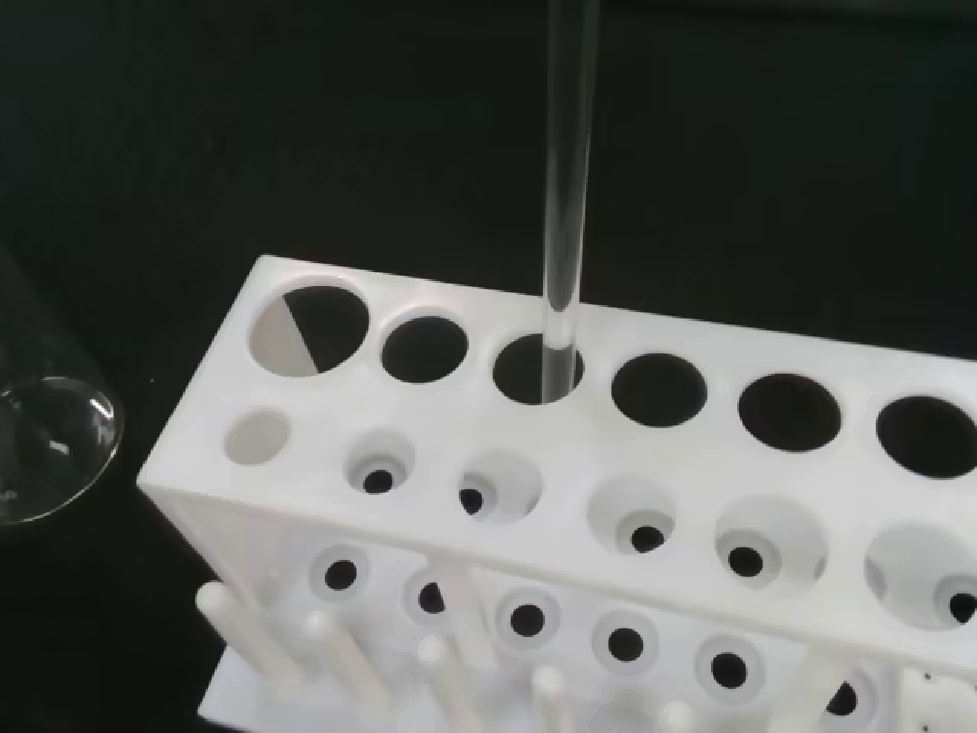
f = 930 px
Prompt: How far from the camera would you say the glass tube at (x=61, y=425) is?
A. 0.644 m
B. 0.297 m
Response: B

